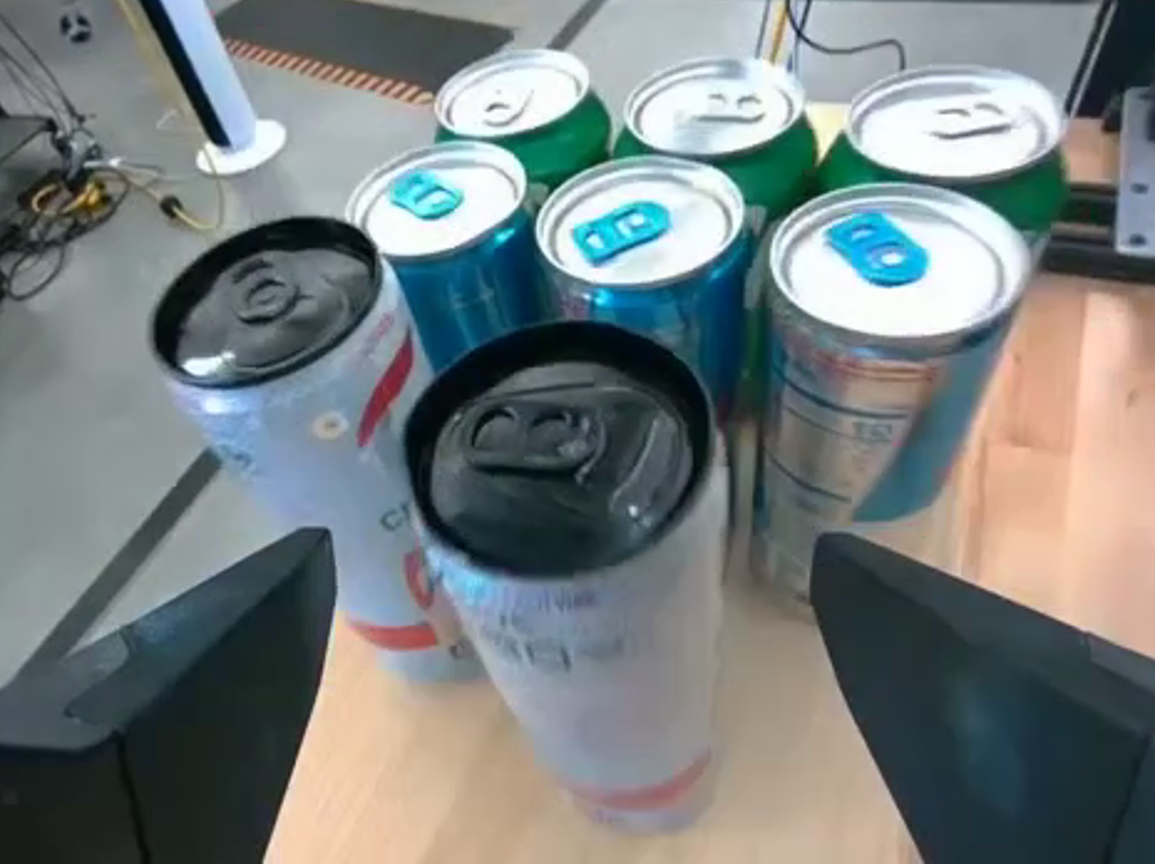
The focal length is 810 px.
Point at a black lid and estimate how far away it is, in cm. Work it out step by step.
Position in the image: (264, 304)
Opposite edges: (160, 354), (371, 249)
Size in the image = √((371 - 160)² + (354 - 249)²) = 236 px
Actual size ≈ 5.2 cm
Depth = focal length × actual size / size in the image = 810 × 5.2 / 236 = 17.8 cm
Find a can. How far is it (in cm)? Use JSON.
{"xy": [562, 440], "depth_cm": 14.3}
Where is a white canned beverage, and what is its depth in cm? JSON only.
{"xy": [286, 346], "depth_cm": 16.8}
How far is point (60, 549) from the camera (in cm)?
168.7
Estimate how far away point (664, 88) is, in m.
0.26
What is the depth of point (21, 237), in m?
2.55
